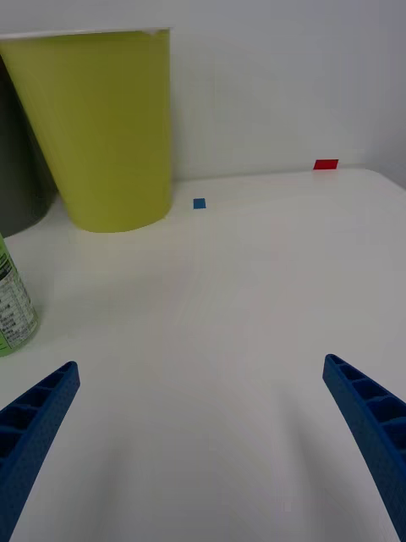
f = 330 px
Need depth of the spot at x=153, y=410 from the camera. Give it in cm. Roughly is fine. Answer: I'd say 24 centimeters.
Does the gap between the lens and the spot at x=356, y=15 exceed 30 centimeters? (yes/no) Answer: yes
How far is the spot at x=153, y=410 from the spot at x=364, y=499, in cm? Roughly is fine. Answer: About 14 centimeters apart.
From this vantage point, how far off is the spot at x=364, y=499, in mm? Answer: Maybe 187 millimeters.
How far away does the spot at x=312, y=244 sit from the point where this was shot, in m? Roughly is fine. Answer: It's about 0.41 meters away.
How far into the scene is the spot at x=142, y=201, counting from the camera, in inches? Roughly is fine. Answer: Roughly 18 inches.
